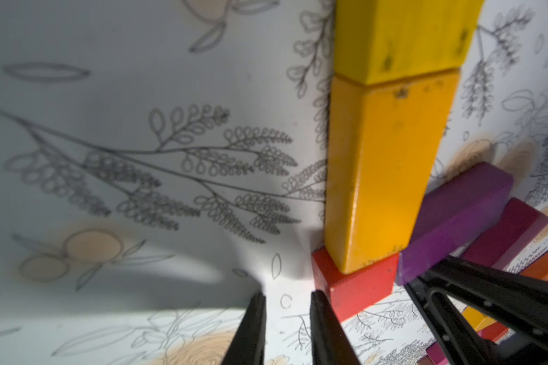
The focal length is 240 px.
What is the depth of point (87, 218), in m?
0.054
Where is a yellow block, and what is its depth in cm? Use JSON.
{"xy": [410, 2], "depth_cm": 4.3}
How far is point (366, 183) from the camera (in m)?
0.063
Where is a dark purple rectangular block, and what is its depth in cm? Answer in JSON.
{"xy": [499, 243], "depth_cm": 14.1}
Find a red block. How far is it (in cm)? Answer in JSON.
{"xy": [356, 290], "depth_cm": 9.0}
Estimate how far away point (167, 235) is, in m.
0.064
